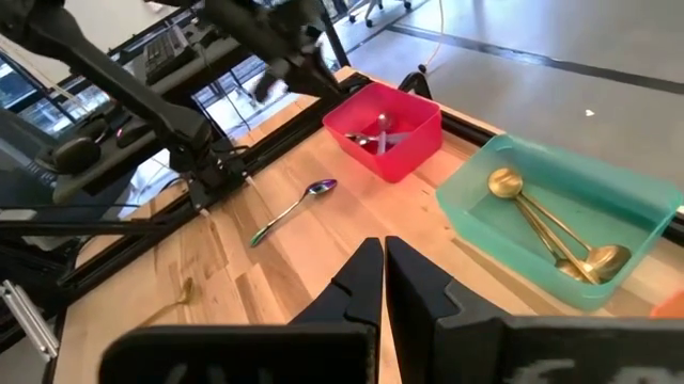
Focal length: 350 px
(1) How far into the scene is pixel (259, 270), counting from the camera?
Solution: 518 mm.
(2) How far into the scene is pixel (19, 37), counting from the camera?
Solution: 463 mm.
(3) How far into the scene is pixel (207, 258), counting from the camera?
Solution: 583 mm.
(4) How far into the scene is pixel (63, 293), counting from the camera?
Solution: 632 mm.
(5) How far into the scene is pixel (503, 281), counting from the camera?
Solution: 366 mm.
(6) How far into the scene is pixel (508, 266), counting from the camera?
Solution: 372 mm.
